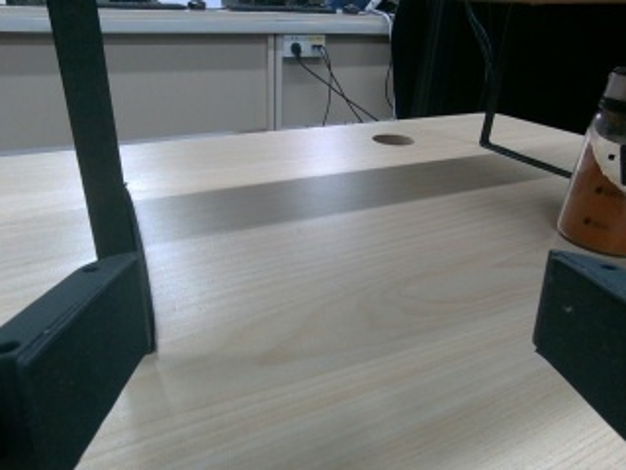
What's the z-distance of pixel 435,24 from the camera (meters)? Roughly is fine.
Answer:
1.24 m.
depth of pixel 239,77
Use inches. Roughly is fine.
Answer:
57 in.
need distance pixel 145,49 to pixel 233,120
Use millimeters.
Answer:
355 mm.
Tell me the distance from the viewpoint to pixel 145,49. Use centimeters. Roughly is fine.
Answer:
130 cm.
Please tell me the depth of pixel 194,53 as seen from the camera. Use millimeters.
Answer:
1362 mm.
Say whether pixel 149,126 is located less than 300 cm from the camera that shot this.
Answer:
Yes.
